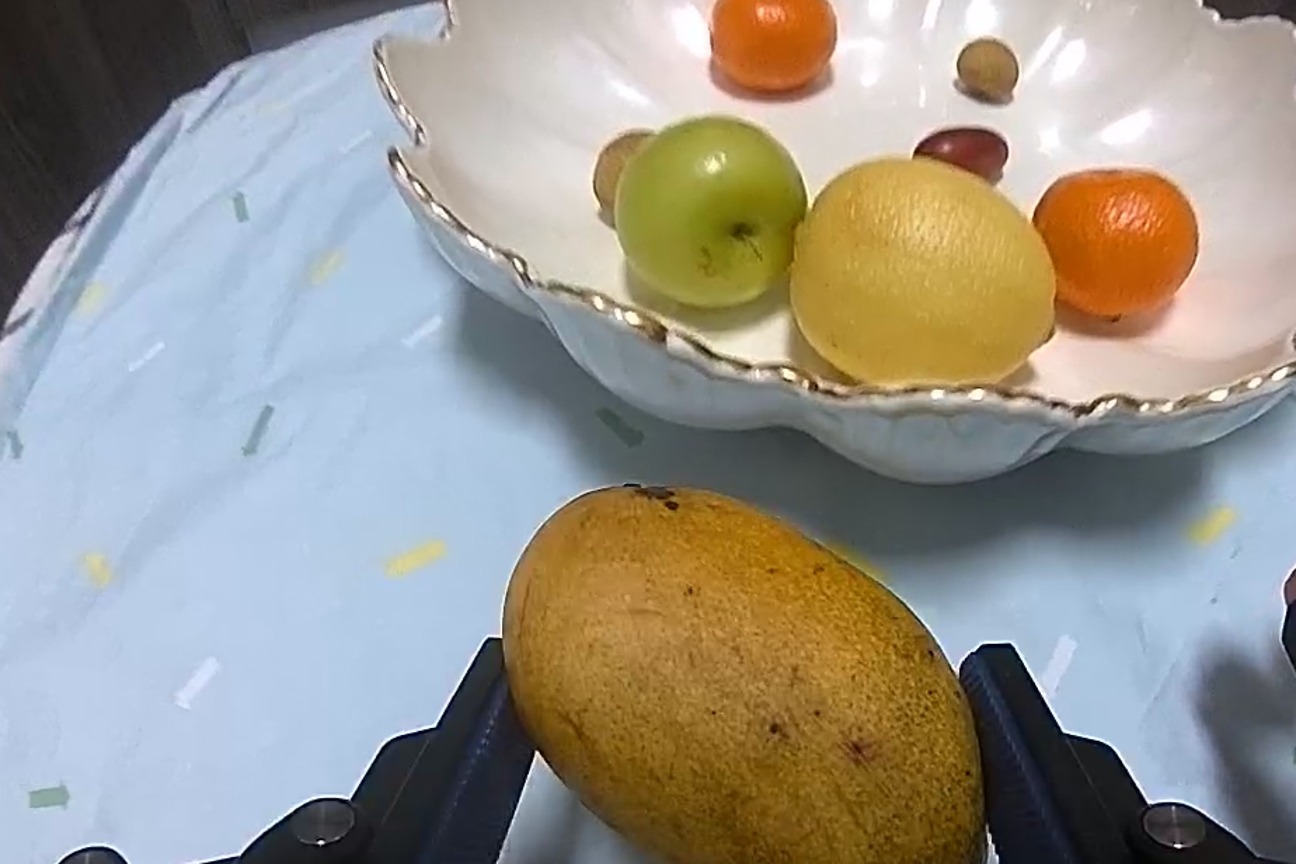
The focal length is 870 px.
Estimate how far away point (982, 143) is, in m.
0.25
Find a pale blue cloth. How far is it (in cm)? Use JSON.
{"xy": [262, 467], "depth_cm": 19.5}
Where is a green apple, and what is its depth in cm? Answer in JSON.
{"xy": [706, 195], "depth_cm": 19.4}
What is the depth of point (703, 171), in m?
0.19
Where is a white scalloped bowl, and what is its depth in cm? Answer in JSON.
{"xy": [574, 44], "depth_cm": 26.5}
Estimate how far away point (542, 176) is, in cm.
23.9
